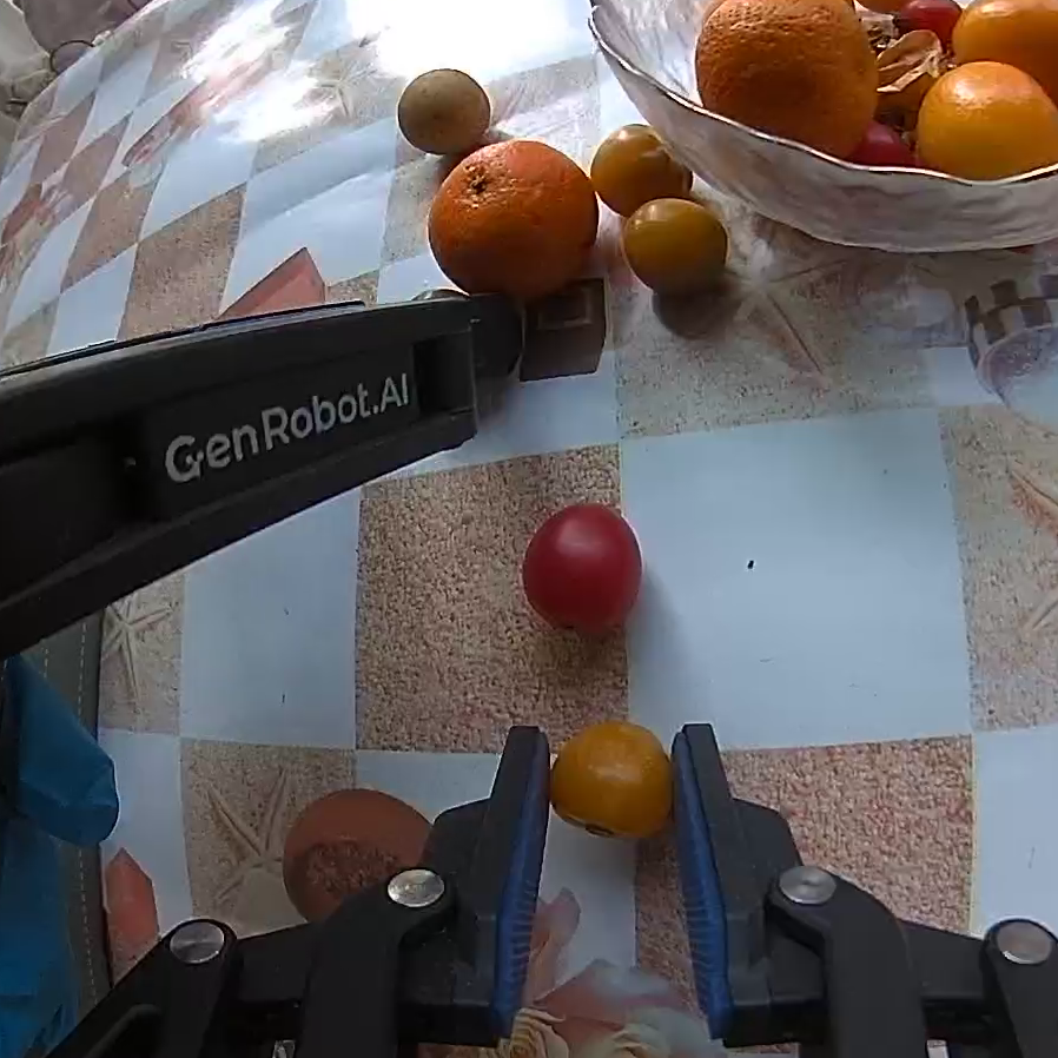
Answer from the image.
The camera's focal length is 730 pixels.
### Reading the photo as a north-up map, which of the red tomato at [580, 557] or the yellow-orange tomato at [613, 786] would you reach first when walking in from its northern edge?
the red tomato

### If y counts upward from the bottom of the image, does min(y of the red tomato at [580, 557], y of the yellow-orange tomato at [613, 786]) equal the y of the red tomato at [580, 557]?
no

